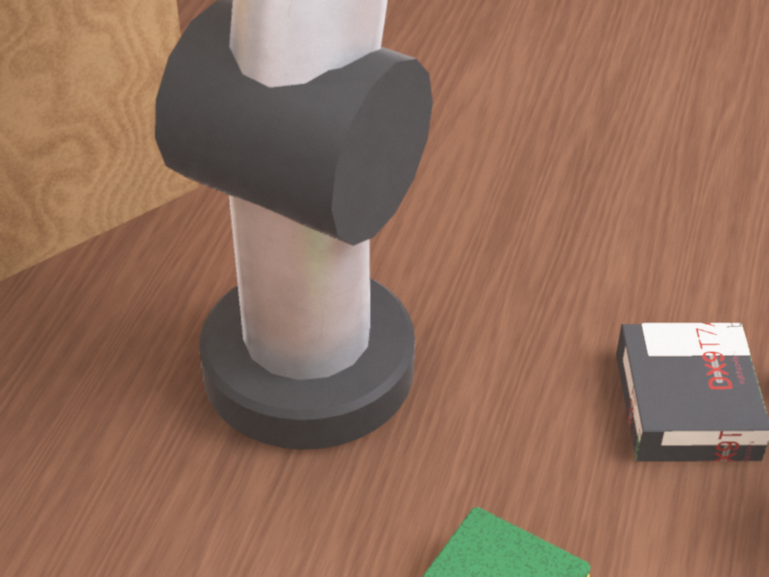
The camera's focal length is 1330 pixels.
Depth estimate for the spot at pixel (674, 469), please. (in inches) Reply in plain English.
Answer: The spot at pixel (674, 469) sits about 30.9 inches away.
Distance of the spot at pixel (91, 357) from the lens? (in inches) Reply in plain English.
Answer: I'd estimate 33.4 inches.
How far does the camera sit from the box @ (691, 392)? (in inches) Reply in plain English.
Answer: That's 31.1 inches.
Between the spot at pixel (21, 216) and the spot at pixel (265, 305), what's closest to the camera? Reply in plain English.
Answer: The spot at pixel (265, 305) is closest.
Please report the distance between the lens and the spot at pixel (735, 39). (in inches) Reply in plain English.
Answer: It's about 43.8 inches away.
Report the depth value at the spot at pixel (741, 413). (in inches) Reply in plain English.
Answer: 30.6 inches, roughly.
